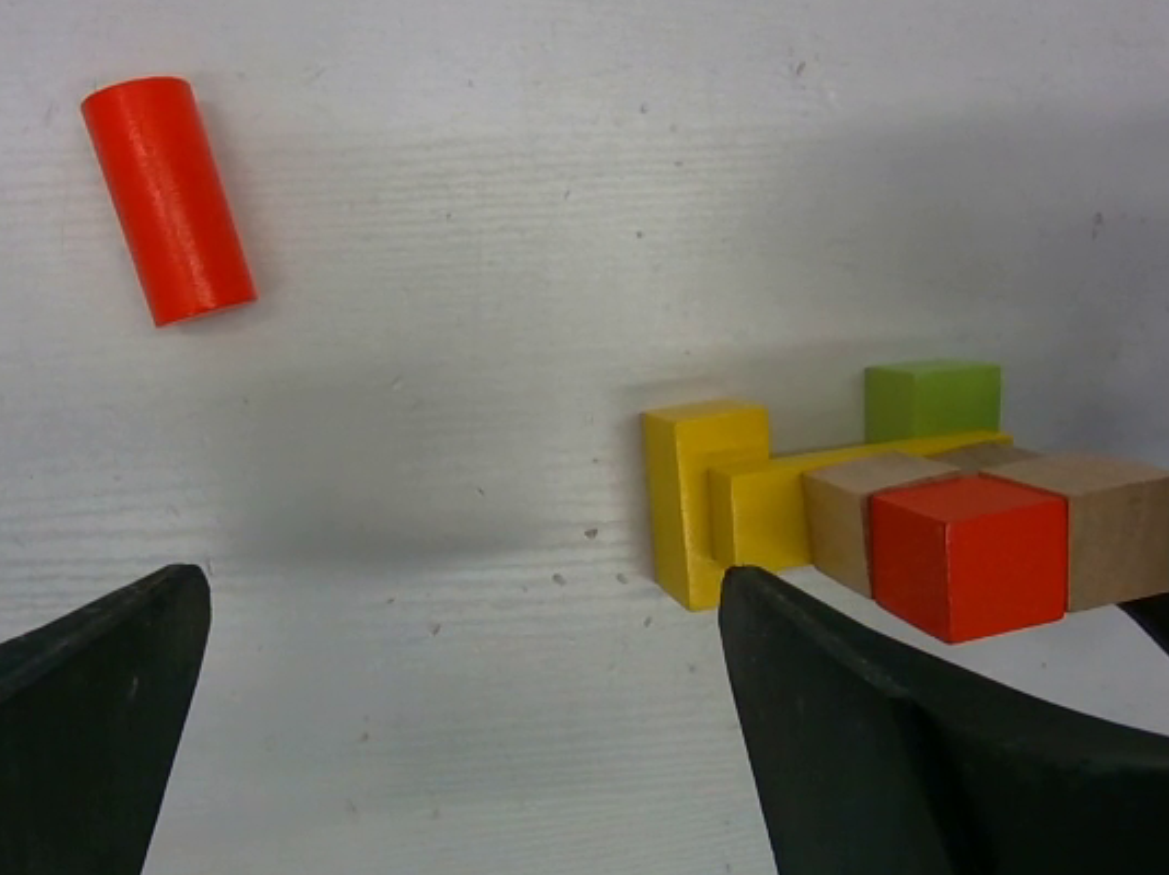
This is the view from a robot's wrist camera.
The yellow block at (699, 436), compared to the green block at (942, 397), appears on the left side in the image.
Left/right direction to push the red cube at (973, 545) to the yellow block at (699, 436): left.
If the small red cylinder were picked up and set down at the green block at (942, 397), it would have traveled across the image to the right.
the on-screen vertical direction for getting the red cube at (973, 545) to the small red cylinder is up
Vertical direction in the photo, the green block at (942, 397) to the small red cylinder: up.
